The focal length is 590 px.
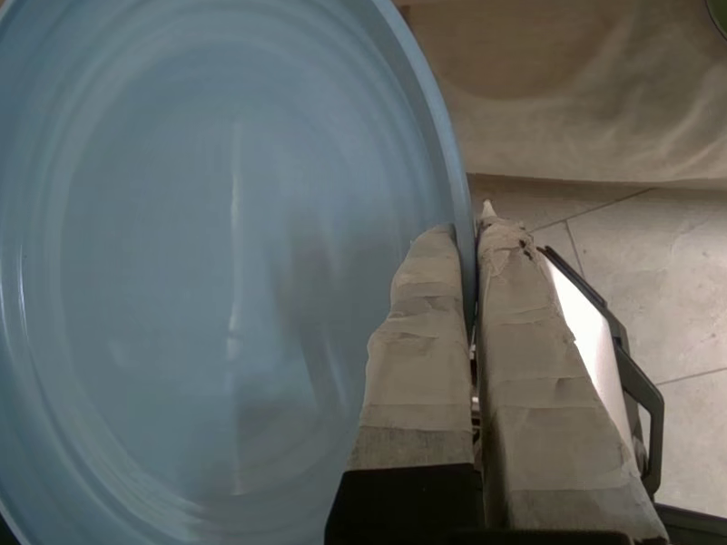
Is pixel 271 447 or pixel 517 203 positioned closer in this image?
pixel 271 447

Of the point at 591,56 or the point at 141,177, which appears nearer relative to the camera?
the point at 141,177

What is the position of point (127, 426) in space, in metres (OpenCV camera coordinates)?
(-0.079, 0.052, 0.207)

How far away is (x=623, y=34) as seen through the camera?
570 mm

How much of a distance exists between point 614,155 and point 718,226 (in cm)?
42.4

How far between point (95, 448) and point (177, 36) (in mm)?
138

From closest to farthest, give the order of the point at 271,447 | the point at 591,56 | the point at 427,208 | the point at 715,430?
the point at 427,208 → the point at 271,447 → the point at 591,56 → the point at 715,430

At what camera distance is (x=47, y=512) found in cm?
19.9

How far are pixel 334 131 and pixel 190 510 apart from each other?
0.131 metres

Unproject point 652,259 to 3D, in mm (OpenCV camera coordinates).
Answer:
(507, -22, 982)

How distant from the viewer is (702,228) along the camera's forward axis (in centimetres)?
93.9

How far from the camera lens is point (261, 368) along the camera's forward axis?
0.628ft

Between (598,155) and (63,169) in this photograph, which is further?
(598,155)

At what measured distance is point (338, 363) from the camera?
0.580ft

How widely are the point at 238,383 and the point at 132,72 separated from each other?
104 mm

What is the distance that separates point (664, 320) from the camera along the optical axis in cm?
97.1

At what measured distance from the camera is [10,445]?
0.669 ft

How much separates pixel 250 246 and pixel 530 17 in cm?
54.6

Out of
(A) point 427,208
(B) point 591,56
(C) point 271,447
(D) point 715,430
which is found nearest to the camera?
(A) point 427,208

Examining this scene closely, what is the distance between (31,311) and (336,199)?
120 millimetres

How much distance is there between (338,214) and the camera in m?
0.172

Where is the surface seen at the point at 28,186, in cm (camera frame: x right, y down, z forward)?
(-11.2, -2.9, 20.8)

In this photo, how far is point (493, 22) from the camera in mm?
633
